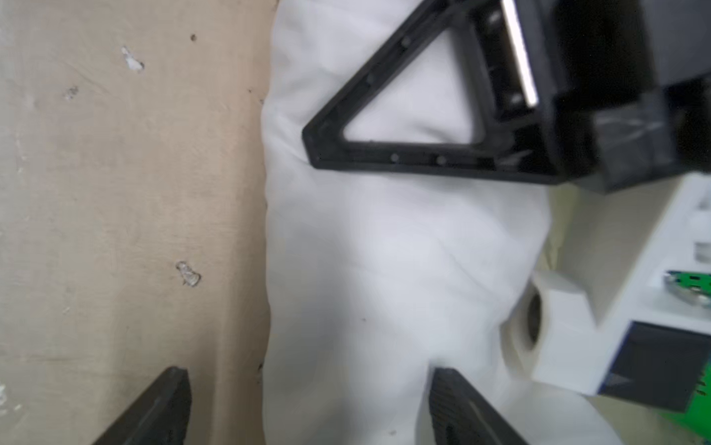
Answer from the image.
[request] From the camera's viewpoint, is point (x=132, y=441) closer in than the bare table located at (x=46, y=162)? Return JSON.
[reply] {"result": true}
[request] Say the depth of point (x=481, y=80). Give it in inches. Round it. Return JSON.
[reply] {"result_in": 4}
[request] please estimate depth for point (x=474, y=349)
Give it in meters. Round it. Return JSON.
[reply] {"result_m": 0.12}
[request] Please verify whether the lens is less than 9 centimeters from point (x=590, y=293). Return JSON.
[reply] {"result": false}
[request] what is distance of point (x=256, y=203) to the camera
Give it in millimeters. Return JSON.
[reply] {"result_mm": 147}
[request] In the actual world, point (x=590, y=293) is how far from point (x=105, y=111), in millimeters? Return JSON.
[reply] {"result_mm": 176}
